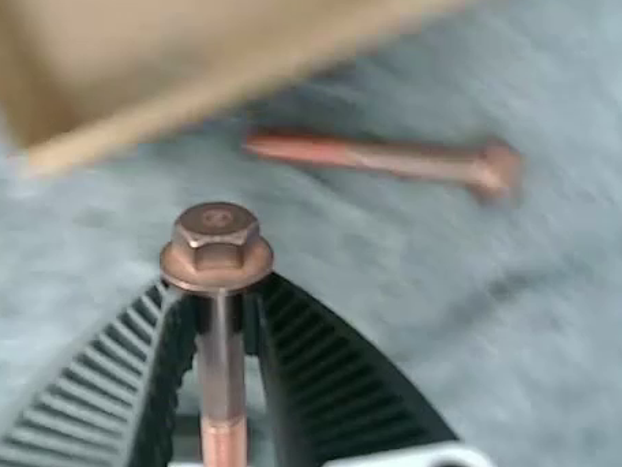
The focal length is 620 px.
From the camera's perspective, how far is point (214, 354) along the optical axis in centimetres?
12.6

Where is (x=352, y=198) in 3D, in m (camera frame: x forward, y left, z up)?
(0.158, -0.011, 0.009)

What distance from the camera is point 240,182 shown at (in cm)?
15.9

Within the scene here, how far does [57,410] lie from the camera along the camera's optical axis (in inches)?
3.48

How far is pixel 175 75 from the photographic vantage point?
0.154 meters

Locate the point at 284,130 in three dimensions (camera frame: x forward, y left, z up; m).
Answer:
(0.156, 0.007, 0.026)

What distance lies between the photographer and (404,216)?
159 mm

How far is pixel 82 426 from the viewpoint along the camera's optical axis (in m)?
0.086

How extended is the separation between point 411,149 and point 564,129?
3.7 centimetres

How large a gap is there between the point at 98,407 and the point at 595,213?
0.417 ft

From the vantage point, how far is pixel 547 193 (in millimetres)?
159

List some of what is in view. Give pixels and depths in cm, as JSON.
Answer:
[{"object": "bolt", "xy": [217, 247], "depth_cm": 11.7}]

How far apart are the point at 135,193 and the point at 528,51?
10.3 centimetres

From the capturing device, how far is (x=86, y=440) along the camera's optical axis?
0.084 metres

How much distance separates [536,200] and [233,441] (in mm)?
94
